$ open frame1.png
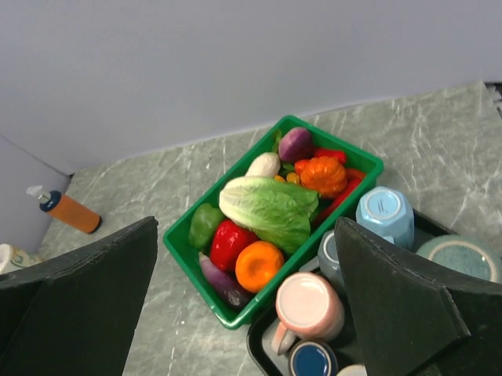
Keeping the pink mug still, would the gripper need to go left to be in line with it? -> No.
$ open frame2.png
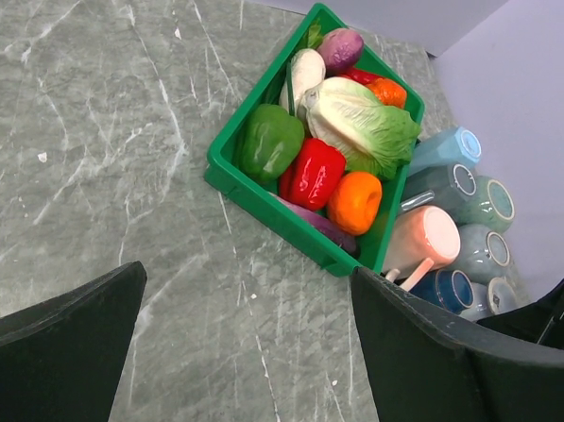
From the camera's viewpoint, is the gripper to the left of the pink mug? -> Yes.
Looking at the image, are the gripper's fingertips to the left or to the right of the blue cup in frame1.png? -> Left.
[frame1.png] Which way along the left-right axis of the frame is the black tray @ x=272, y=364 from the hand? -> Right.
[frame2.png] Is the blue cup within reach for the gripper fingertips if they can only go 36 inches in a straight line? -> Yes.
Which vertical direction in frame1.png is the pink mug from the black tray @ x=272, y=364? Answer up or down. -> Up.
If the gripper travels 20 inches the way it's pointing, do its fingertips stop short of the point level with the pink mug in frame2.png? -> No.
